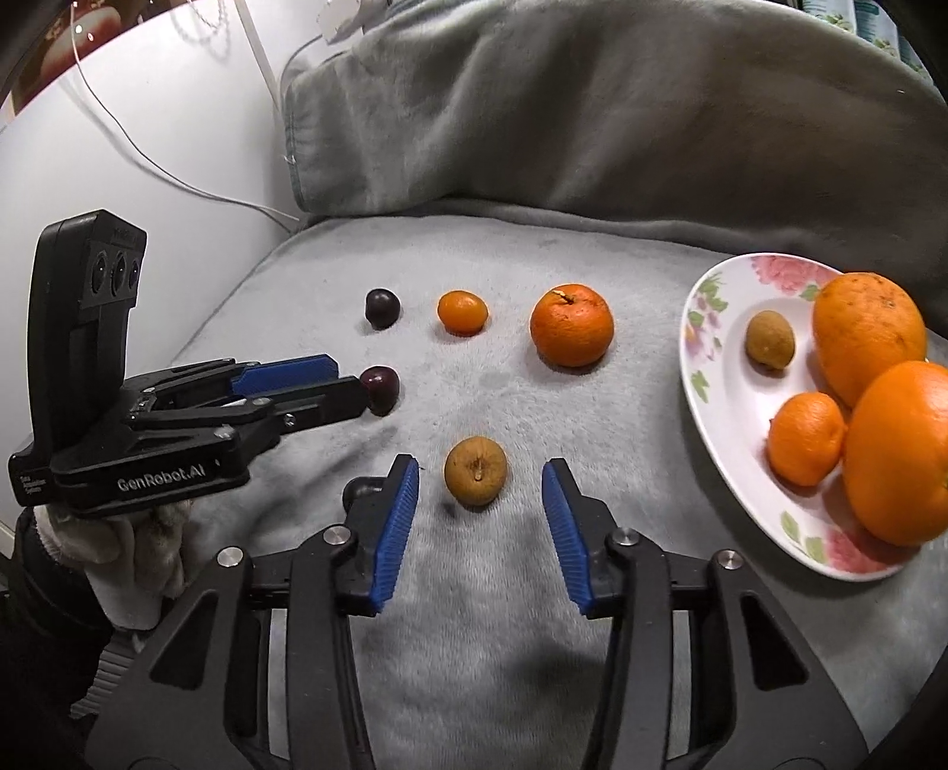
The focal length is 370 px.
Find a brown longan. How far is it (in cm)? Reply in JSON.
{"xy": [476, 478], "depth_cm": 13.4}
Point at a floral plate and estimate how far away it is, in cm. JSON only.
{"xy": [705, 379], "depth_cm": 12.6}
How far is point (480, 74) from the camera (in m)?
0.196
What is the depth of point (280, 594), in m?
0.060
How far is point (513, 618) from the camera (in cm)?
10.9
